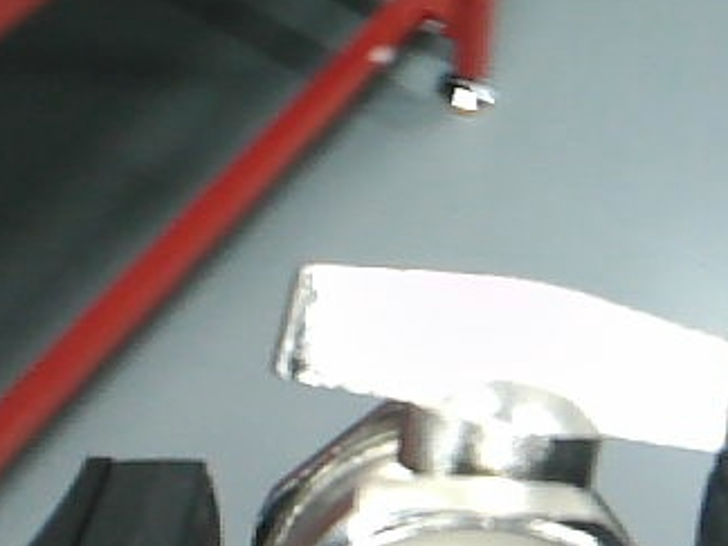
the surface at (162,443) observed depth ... 1277mm
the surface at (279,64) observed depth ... 1571mm
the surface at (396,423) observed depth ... 125mm
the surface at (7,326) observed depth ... 1362mm
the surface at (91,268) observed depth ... 1402mm
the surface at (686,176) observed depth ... 1436mm
